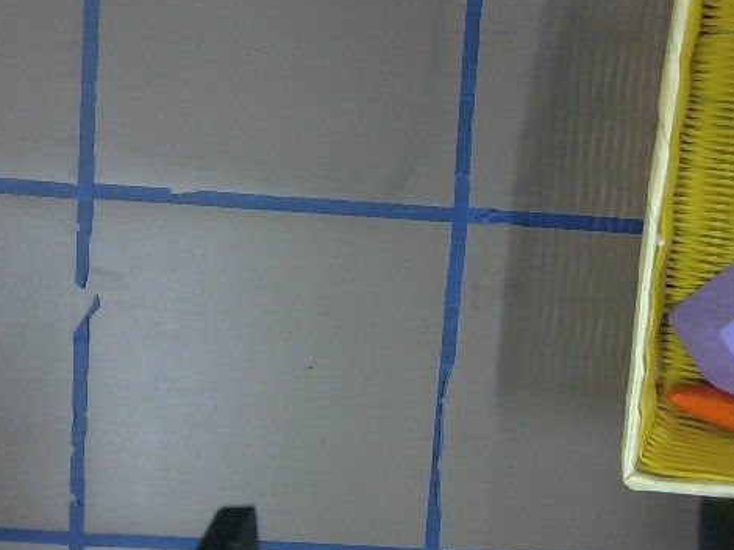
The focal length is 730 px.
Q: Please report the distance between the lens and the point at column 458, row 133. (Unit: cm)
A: roughly 46.8 cm
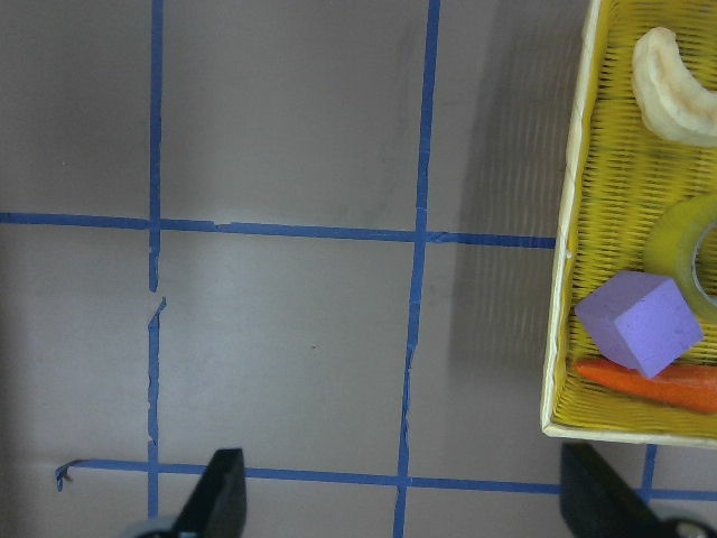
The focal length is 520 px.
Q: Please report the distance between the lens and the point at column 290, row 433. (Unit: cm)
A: roughly 49.9 cm
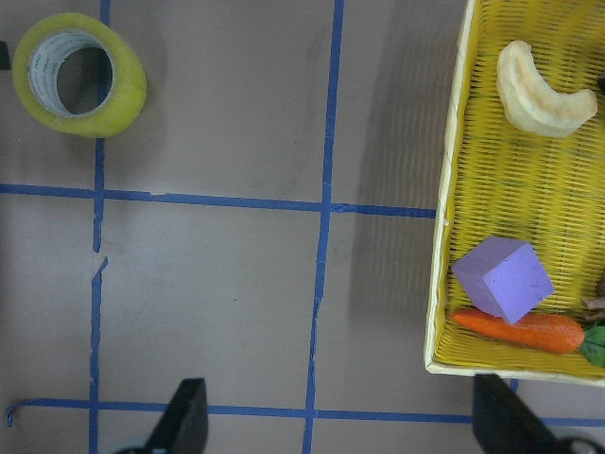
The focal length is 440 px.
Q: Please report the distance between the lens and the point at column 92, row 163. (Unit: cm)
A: roughly 46.6 cm
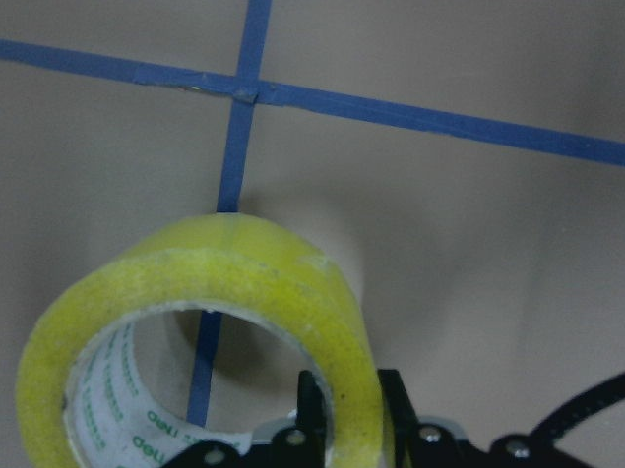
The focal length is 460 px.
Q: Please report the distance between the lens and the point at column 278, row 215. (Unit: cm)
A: roughly 21.0 cm
